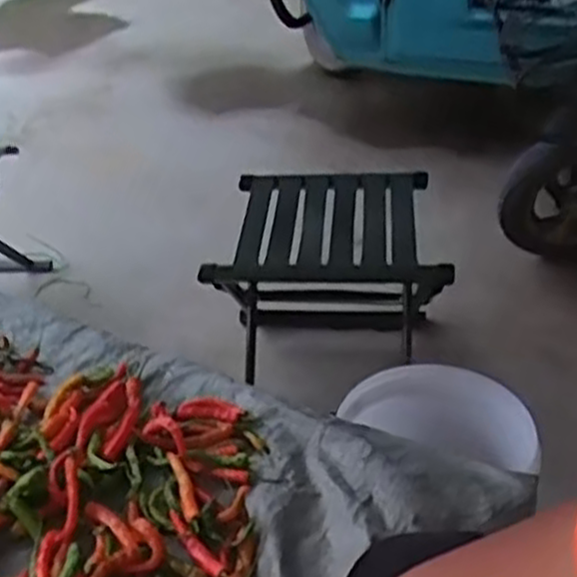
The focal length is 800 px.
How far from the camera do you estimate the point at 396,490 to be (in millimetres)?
819

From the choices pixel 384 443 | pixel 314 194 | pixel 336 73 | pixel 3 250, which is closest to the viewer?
pixel 384 443

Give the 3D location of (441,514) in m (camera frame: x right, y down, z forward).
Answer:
(0.155, 0.229, 0.799)

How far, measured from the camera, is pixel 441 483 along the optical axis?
857mm

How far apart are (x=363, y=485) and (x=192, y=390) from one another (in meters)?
0.27

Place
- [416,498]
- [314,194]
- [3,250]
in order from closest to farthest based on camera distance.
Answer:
[416,498], [314,194], [3,250]

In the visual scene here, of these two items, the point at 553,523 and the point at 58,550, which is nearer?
the point at 553,523

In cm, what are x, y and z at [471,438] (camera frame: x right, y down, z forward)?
(25.5, 21.0, 111.7)

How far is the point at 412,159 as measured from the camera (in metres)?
2.32

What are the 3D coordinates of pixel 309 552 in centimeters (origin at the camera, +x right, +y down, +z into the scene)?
(2.1, 25.8, 76.3)

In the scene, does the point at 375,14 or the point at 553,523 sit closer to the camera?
the point at 553,523

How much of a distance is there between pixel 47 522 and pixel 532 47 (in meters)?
1.32

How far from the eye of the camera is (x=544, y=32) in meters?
1.59

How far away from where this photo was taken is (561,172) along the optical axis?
166.8 cm

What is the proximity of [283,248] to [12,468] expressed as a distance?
59.1cm

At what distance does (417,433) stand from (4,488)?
59.2cm

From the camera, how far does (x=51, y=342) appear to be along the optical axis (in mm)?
1073

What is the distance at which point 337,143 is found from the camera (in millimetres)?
2213

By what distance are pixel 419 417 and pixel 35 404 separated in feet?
1.75

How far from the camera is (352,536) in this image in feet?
2.48

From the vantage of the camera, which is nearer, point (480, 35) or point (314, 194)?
point (314, 194)

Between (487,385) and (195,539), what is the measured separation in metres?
0.51

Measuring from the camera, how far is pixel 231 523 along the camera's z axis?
76.8 centimetres
